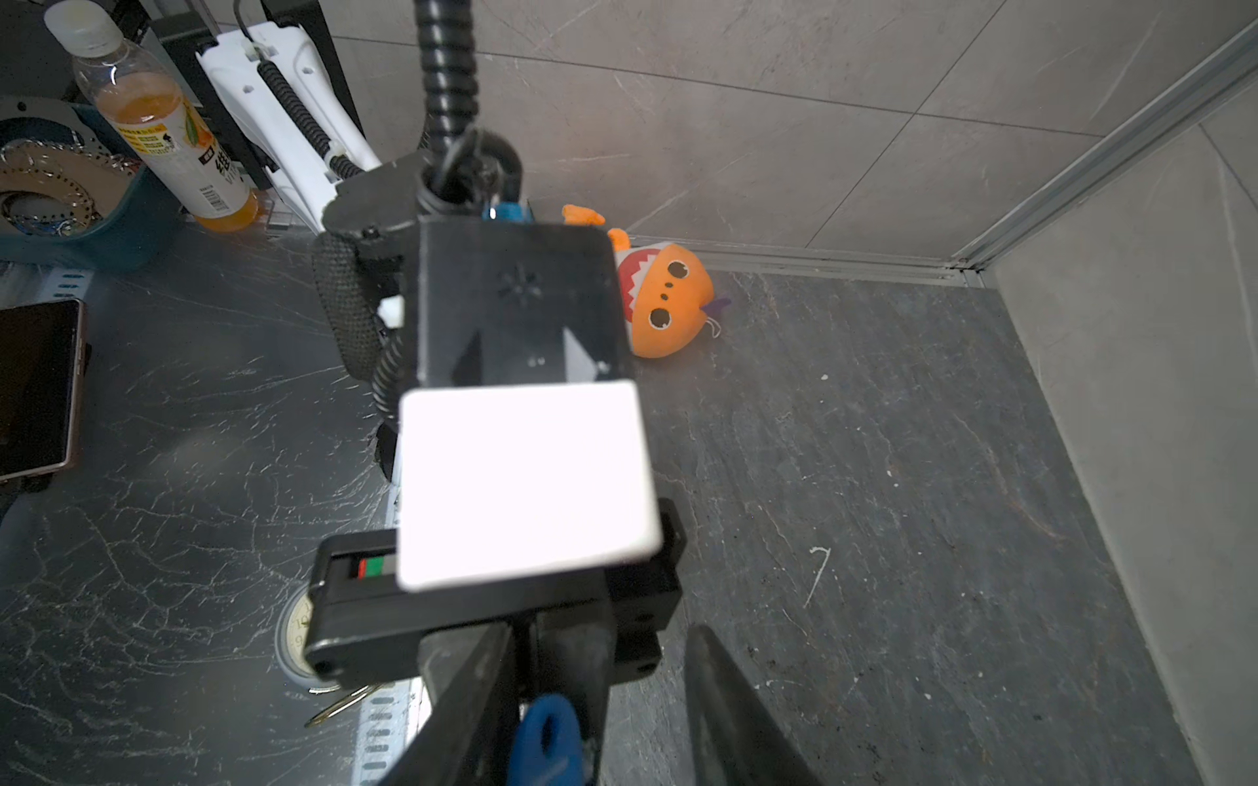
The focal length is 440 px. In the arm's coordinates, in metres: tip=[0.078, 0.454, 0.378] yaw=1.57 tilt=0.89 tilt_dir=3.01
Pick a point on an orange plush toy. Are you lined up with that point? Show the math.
Orange plush toy: pixel (666, 285)
Spot straight below the gripper: (587, 639)
Offset right in the image ~ 0.119 m
Offset up in the image ~ 0.294 m
Image right, in the arm's axes = (cos(yaw), sin(yaw)) = (cos(1.57), sin(1.57)) = (0.001, 1.000)
Image up, in the arm's axes = (-sin(yaw), cos(yaw)) = (-1.000, 0.001)
Move = offset right * image right + offset up * image up = 0.119 * (0.001, 1.000) + 0.294 * (-1.000, 0.001) = (-0.294, 0.119) m
Target = tip + move = (0.078, 0.454) + (-0.294, 0.119) = (-0.216, 0.573) m
Distance to move = sqrt((-0.294)**2 + 0.119**2) = 0.317 m
Lined up (within 0.02 m)? 0.317 >= 0.02, so no
